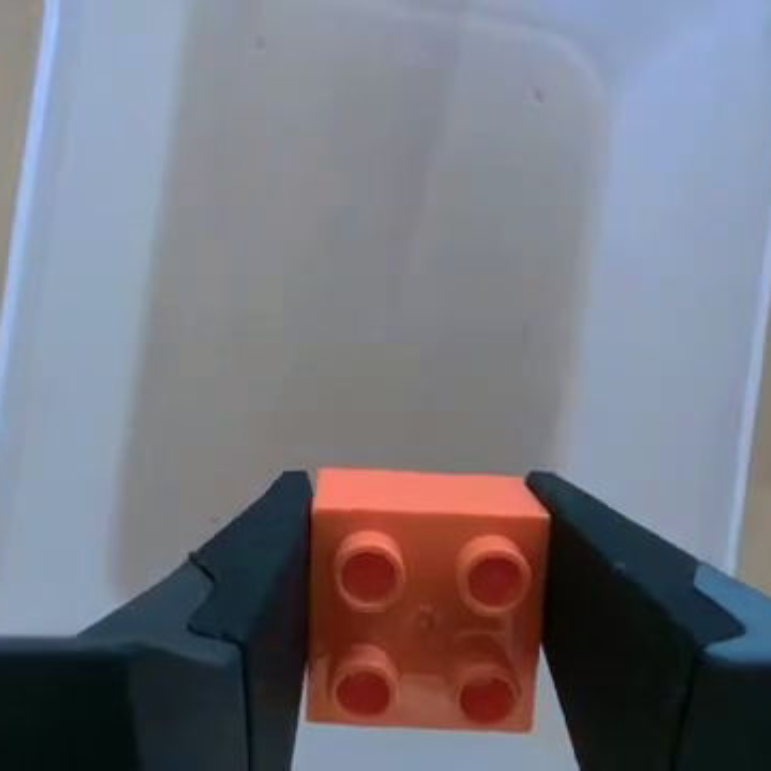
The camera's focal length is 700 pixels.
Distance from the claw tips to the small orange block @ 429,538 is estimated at 2 centimeters.
